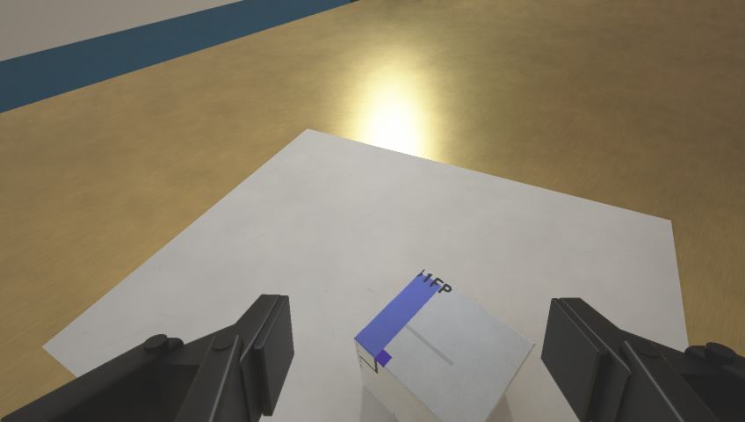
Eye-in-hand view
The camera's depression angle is 44°.
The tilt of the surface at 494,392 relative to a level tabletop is 0°.
